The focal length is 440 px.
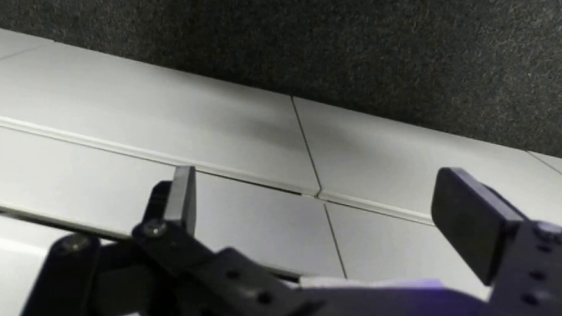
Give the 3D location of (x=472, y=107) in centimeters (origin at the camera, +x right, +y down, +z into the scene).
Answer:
(53.1, -14.4, 129.5)

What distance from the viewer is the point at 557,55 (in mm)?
1250

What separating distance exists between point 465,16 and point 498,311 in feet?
4.124

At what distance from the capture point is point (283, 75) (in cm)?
122.6

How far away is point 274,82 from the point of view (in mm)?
1233

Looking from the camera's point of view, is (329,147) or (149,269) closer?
(149,269)

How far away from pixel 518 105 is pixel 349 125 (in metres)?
0.589

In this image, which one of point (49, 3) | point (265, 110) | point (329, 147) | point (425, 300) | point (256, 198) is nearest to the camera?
point (425, 300)

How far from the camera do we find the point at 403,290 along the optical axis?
94mm

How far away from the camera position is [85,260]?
9.9cm

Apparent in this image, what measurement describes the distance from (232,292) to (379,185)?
0.628 meters

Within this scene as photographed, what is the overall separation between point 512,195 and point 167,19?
89.2 centimetres

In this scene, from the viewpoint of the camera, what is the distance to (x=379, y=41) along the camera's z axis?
120.2 cm

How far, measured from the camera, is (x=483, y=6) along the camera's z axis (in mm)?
1182

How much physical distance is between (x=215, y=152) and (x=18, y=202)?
291 millimetres

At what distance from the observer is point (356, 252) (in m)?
0.496

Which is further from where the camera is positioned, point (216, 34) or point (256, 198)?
point (216, 34)

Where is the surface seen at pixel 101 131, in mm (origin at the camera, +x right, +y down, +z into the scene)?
(-259, -37, 602)

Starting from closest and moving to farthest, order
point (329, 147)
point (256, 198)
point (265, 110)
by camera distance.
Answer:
point (256, 198)
point (329, 147)
point (265, 110)

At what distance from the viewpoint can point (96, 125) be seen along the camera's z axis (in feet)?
2.022

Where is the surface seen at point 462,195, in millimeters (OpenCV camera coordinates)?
(59, 12, 153)

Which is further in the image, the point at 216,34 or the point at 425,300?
the point at 216,34

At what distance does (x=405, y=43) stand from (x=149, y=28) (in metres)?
0.696
